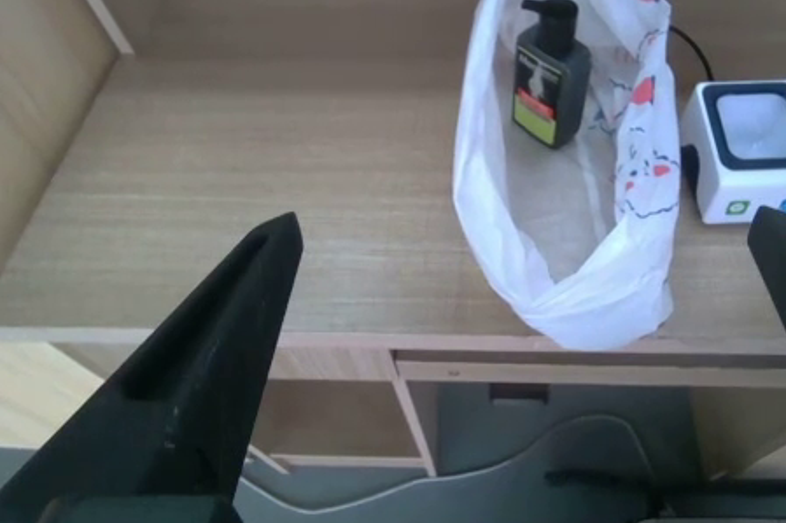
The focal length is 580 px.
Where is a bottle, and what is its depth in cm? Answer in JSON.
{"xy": [552, 55], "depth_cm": 46.9}
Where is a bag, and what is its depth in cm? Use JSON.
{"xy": [568, 210], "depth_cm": 50.6}
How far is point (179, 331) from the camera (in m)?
0.093
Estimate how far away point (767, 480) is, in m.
1.056
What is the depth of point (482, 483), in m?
1.065
